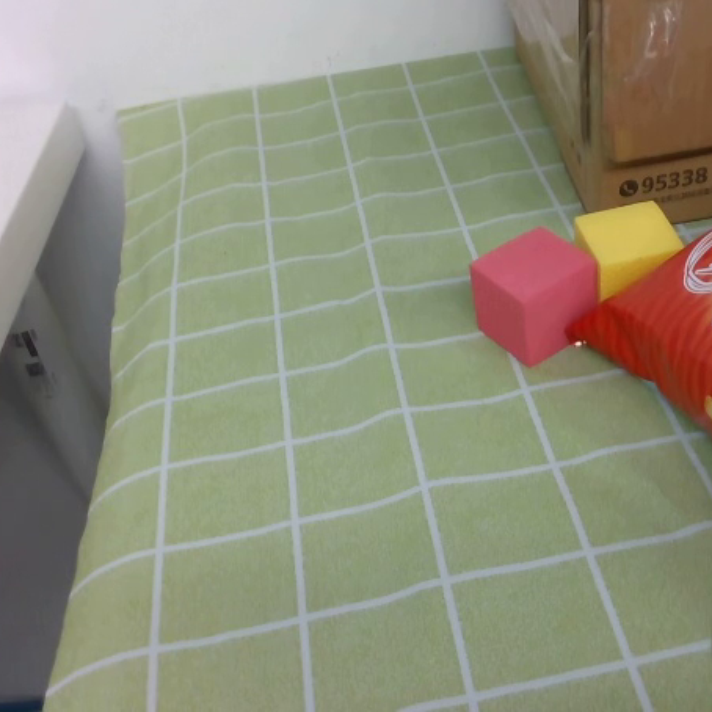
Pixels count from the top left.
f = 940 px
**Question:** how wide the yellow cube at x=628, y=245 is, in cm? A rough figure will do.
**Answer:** 4

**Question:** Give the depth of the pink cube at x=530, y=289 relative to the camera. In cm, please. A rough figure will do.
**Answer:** 37

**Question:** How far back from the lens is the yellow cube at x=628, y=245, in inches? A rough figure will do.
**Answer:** 15

